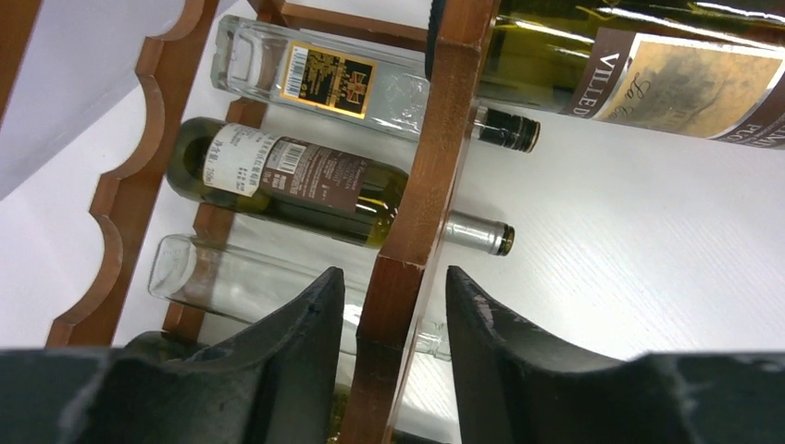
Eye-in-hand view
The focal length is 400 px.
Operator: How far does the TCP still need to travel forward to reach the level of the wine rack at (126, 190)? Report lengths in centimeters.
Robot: 10.0 centimetres
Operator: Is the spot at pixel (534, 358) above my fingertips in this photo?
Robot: no
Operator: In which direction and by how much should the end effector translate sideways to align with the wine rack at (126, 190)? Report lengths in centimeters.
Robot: 17.3 centimetres left
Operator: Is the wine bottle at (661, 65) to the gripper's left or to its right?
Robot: right
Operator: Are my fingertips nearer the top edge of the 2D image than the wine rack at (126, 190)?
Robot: no
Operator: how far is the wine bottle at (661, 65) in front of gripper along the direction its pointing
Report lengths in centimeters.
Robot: 7.4 centimetres
